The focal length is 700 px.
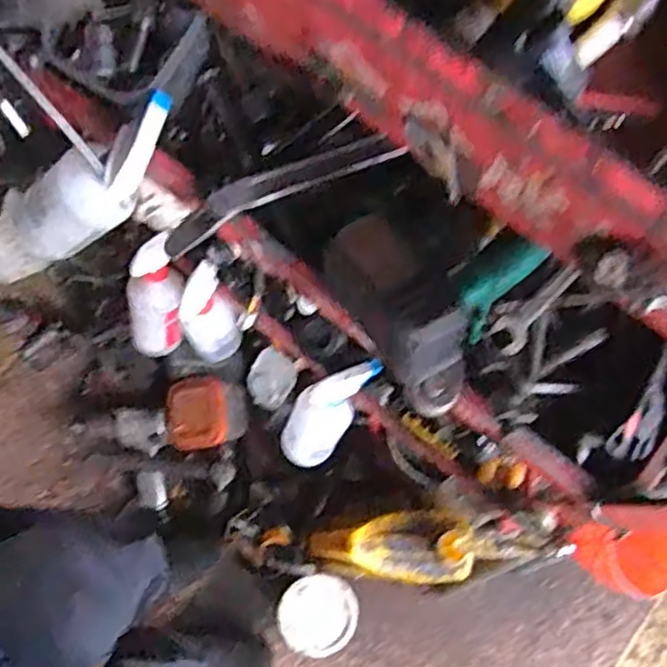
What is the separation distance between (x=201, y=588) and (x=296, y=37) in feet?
3.687

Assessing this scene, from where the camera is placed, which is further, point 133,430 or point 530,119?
point 133,430

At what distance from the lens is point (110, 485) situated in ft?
4.025

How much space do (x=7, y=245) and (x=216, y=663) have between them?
780 mm

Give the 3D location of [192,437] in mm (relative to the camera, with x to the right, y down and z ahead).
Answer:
(-239, 176, 1186)

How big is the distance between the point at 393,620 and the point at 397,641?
36 millimetres

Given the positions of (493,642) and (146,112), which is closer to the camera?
(146,112)

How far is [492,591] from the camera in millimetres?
1222

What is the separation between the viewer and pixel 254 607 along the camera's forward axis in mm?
1222

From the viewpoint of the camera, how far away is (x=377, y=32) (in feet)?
0.735

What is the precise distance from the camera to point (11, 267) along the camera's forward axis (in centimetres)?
127.2

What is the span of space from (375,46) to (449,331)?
0.254 meters

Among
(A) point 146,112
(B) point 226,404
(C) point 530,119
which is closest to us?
(C) point 530,119

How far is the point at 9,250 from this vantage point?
1224 mm

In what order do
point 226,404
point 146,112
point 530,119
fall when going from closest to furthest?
1. point 530,119
2. point 146,112
3. point 226,404

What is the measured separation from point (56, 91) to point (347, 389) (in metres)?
0.450

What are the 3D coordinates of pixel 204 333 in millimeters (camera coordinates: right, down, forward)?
(-174, 0, 945)

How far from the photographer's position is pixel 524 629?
1213 mm

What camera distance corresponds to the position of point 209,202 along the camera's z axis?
560mm

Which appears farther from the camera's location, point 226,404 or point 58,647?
point 226,404

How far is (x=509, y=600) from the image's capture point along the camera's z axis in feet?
3.991

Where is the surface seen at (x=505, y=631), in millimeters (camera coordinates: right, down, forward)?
(300, 519, 1212)

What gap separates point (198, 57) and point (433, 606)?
979 mm
